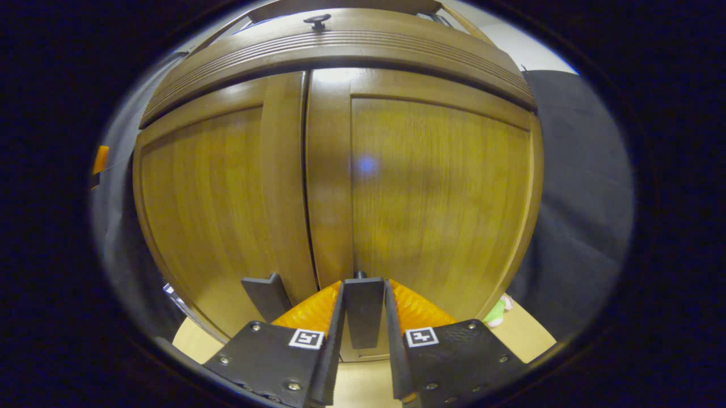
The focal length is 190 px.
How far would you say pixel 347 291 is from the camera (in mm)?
120

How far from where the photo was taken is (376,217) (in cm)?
14.5

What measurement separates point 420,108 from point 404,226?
0.113 meters

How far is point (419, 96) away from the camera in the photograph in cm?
11.5

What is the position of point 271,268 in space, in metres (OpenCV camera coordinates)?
(-0.089, 0.065, 0.150)

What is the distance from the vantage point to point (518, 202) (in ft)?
0.522

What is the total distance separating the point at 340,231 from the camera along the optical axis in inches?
5.48

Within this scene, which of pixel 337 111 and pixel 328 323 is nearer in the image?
pixel 328 323

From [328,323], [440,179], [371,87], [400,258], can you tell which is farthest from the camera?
[400,258]

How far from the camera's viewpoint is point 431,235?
0.517 ft

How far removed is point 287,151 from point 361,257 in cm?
11.6

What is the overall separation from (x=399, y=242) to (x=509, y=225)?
14.7 cm

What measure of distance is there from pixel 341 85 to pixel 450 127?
0.313ft

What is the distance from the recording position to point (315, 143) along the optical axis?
11.7 centimetres

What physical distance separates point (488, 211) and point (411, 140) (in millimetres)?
117

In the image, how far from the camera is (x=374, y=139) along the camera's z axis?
0.409ft

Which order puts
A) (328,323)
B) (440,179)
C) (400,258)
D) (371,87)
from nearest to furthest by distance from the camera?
(328,323) < (371,87) < (440,179) < (400,258)

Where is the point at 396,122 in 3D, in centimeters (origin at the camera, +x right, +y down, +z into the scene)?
(2.5, -7.4, 12.2)

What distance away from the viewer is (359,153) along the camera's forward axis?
12.7 centimetres

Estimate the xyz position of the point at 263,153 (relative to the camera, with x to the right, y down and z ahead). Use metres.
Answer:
(-0.074, -0.046, 0.114)

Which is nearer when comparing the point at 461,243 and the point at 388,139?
the point at 388,139

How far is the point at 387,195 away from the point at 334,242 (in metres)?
0.059

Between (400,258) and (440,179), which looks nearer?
(440,179)
